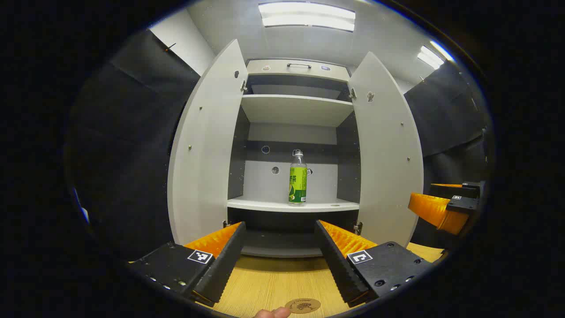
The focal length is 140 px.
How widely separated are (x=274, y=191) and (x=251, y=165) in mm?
183

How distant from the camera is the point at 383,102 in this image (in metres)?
0.291

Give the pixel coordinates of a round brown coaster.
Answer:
[303, 305]

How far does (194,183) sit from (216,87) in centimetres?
27.0

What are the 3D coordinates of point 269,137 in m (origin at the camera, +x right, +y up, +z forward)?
(-0.064, 0.131, 0.692)

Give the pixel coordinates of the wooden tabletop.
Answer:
(273,283)

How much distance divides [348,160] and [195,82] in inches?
50.08

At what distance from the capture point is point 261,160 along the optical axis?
677 millimetres

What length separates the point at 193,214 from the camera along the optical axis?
21.9cm

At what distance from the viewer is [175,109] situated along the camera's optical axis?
694 millimetres

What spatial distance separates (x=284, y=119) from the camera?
669 mm

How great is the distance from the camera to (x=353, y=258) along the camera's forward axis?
61mm

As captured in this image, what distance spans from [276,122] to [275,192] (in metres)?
0.398

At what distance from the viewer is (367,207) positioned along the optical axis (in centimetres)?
36.1

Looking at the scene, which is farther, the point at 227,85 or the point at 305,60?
the point at 305,60

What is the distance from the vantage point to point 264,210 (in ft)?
1.266

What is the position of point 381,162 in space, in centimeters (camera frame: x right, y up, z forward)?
(27.7, -0.8, 32.2)

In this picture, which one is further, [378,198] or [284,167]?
[284,167]

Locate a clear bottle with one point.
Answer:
[298, 179]

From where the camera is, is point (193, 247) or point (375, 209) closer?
point (193, 247)

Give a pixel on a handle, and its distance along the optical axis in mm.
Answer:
[299,65], 537 mm
